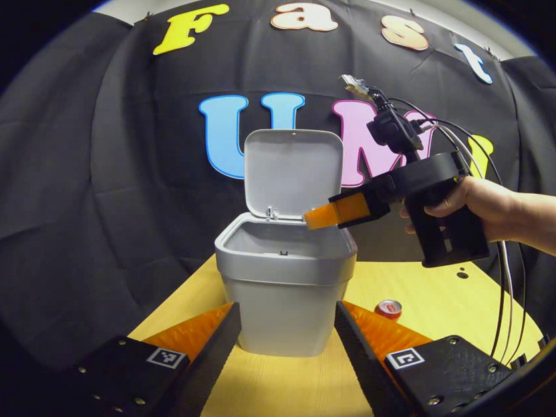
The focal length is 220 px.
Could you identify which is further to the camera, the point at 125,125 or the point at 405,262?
the point at 405,262

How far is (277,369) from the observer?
0.310 metres

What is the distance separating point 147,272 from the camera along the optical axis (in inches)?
30.06

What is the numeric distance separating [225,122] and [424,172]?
62.0cm

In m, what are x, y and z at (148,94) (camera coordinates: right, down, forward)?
(-0.497, -0.494, 0.589)

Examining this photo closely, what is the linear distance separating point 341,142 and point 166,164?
0.624 m

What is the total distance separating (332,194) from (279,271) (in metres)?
0.232

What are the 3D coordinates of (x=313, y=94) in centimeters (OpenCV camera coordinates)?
(10.5, -40.1, 56.8)

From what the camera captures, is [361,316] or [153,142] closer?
[361,316]

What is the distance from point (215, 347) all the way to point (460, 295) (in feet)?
2.538

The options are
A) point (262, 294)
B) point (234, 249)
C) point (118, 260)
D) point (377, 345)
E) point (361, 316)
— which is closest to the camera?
point (377, 345)

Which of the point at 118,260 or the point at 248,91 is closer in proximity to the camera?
the point at 248,91

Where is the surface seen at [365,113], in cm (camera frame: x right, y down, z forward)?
(26.2, -33.4, 55.6)

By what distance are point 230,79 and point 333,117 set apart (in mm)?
360

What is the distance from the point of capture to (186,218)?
2.527ft

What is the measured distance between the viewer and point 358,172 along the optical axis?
623mm

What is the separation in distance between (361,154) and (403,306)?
535mm

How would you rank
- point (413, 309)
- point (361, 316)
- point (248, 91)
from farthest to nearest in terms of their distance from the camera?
point (248, 91), point (413, 309), point (361, 316)

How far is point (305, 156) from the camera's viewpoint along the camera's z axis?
40.2 cm

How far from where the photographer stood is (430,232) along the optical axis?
17.6 centimetres

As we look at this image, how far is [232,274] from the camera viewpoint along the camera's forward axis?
0.900 feet

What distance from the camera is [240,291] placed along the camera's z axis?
0.285 metres

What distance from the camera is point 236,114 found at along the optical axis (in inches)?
23.85
